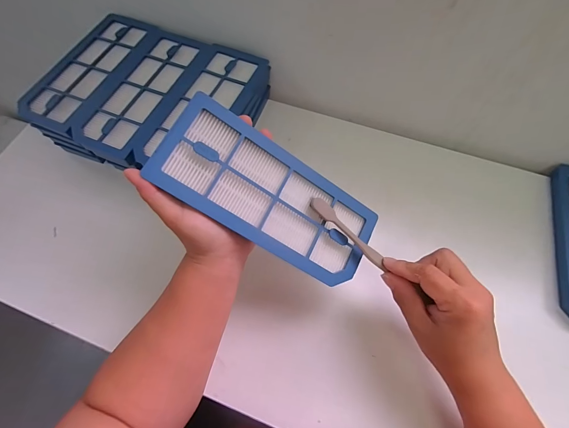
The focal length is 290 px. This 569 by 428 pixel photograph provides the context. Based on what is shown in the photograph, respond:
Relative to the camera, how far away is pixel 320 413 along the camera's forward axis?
0.975 feet

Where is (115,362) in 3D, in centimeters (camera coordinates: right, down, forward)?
(-15.1, 13.2, 25.9)

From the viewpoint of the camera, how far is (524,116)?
353 mm

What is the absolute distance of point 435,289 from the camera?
0.765 feet

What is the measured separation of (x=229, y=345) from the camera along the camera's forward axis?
1.042 feet

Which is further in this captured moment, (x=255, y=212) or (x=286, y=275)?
(x=286, y=275)

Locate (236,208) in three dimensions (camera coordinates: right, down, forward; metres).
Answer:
(-0.041, -0.005, 0.251)

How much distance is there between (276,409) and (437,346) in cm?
17.0

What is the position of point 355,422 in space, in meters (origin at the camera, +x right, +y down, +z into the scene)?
(0.070, 0.208, 0.296)

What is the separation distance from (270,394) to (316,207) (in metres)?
0.200

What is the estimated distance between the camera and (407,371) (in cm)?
31.2

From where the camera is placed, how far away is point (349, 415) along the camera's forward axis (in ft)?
0.978

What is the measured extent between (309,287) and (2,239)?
1.470 ft

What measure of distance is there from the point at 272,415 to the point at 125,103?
0.393 meters

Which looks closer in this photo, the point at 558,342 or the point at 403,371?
the point at 403,371

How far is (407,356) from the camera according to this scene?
0.315 metres

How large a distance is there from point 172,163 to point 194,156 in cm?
2.0

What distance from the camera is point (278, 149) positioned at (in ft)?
0.873

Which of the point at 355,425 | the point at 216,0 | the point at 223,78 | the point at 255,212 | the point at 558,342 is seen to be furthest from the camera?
the point at 216,0

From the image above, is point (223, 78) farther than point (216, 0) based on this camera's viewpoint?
No

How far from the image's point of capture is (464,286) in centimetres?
23.3

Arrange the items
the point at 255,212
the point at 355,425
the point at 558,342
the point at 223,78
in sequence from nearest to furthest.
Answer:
the point at 255,212
the point at 355,425
the point at 223,78
the point at 558,342

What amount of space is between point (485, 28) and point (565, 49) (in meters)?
0.077
